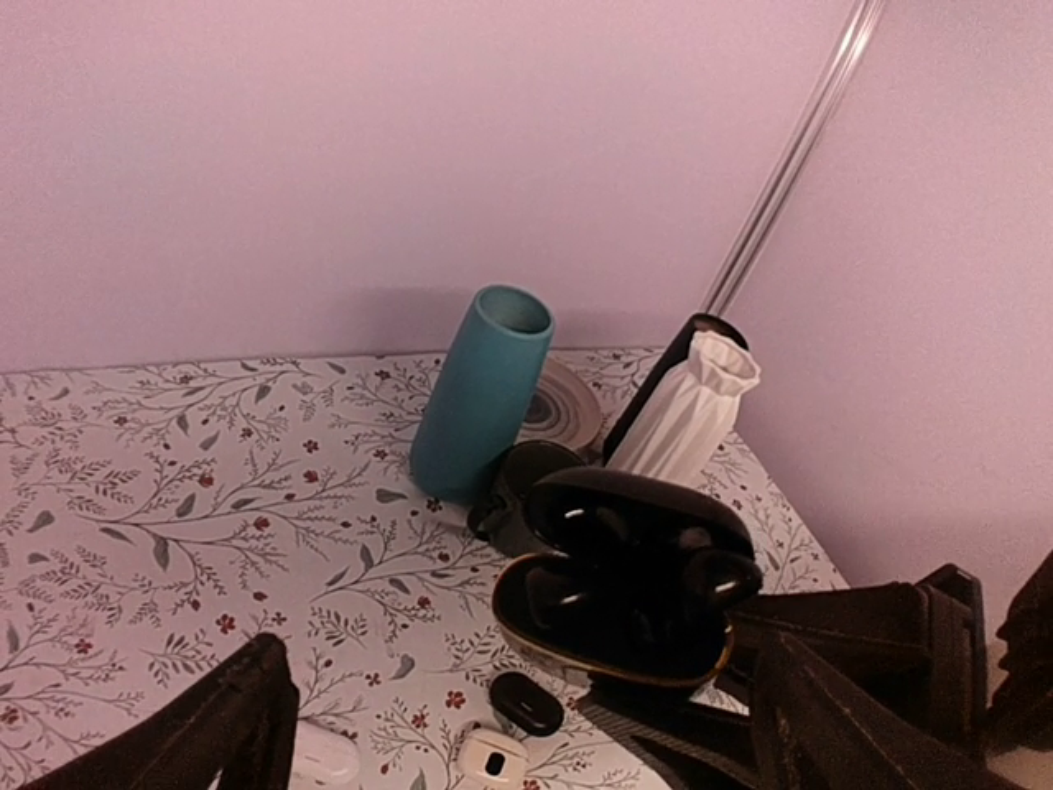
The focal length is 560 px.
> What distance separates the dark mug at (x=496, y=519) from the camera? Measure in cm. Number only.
49.9
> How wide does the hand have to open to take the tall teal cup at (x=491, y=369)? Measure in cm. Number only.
8.2
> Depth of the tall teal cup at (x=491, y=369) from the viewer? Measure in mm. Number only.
451
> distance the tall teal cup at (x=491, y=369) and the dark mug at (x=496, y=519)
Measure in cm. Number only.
14.2
